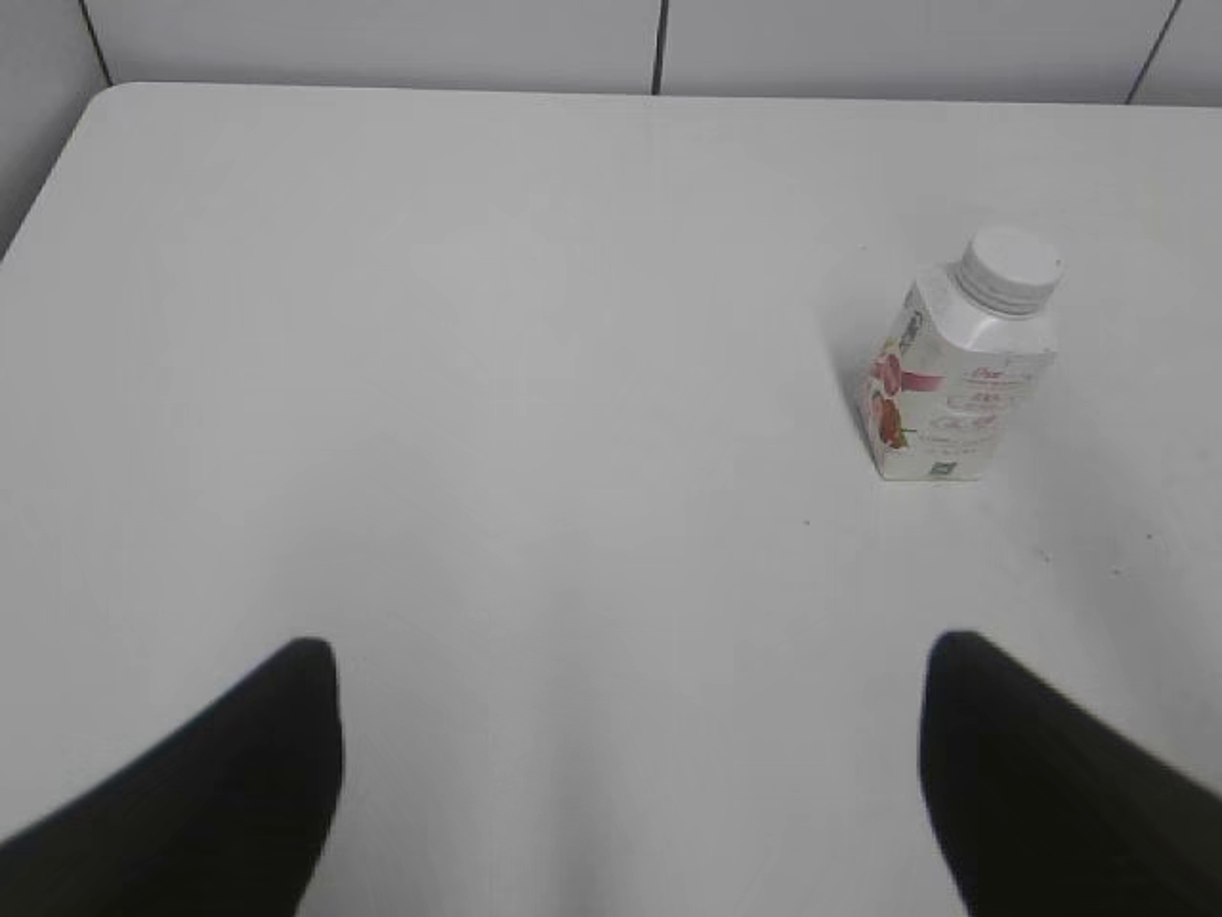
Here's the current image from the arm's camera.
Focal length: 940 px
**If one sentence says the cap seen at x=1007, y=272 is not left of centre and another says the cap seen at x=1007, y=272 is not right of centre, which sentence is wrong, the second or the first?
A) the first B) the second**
B) the second

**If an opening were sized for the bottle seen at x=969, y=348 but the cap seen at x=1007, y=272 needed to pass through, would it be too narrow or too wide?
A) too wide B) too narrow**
A) too wide

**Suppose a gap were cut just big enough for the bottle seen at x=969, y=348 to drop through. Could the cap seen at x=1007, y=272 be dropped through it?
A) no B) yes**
B) yes

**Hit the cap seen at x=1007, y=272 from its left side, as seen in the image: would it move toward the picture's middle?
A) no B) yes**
A) no

